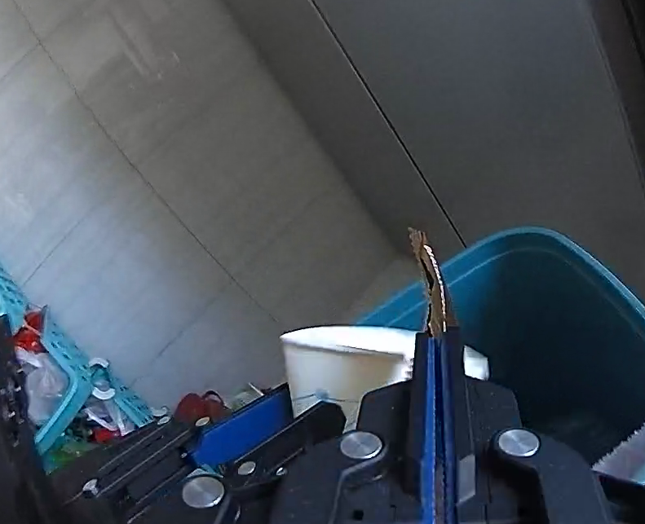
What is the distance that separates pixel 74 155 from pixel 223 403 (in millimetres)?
755

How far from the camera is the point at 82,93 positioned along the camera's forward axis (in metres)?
1.04

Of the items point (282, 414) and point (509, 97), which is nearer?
point (282, 414)

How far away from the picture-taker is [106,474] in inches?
7.63

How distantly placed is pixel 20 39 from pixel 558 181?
1.17 m

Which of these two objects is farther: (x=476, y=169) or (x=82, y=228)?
(x=82, y=228)

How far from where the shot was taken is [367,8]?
68.5 cm

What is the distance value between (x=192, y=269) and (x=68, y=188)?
1.264ft

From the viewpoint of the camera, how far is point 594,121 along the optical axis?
0.50 m

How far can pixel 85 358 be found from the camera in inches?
45.87

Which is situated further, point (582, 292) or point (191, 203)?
point (191, 203)

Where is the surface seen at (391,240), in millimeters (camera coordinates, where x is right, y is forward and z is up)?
(205, 1475, 62)

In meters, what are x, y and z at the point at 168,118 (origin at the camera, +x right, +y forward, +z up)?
(-0.387, 1.150, 0.336)

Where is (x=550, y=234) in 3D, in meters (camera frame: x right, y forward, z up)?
(0.132, 0.270, 0.015)

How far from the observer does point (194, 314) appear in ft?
4.34

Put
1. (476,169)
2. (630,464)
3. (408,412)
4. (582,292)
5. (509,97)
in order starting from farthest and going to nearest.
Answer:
1. (476,169)
2. (509,97)
3. (582,292)
4. (630,464)
5. (408,412)

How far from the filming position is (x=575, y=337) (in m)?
0.28

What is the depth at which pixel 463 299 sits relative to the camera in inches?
12.69

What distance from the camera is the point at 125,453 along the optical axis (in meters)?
0.21

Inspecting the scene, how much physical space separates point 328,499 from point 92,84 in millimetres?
1206

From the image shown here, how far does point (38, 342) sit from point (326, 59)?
0.83 meters

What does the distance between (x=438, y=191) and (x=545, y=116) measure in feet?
1.37

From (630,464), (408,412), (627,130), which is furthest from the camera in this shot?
(627,130)
